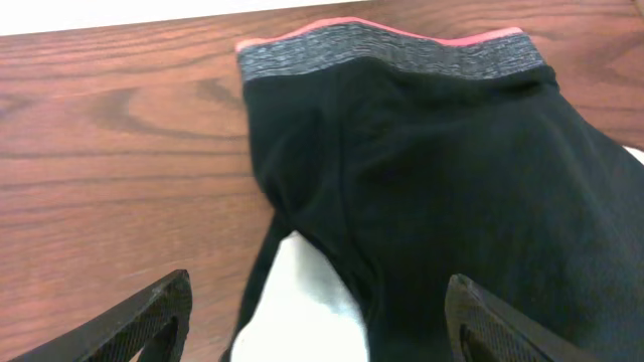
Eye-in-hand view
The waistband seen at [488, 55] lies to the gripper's right.
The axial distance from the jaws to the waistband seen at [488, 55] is 18.7 centimeters.
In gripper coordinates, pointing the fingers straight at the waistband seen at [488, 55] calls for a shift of 12.5 centimeters to the right and 5.5 centimeters up.
